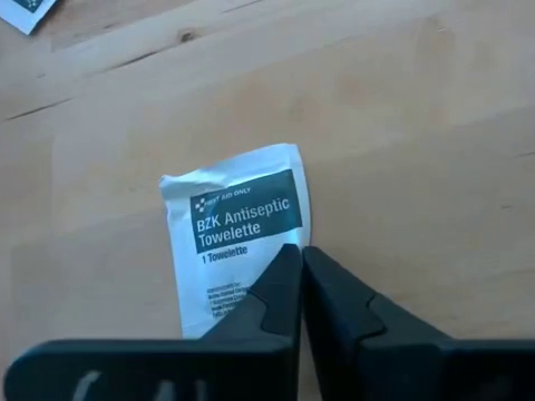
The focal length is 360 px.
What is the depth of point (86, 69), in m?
0.13
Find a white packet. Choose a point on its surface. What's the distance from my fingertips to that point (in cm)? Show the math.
Where the fingertips would meet: pixel (304, 267), depth ≈ 11.0 cm
White packet: pixel (237, 201), depth ≈ 10.7 cm
Forward = object depth − fingertip depth = 10.7 − 11.0 = -0.3 cm
Right of the fingertips ≈ -2.0 cm
Down from the fingertips ≈ -2.0 cm
Total distance = √(forward² + right² + down²) = √((-0.3)² + (-2.0)² + (-2.0)²) = 2.8 cm
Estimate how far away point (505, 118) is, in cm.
9.4
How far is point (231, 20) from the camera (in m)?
0.12
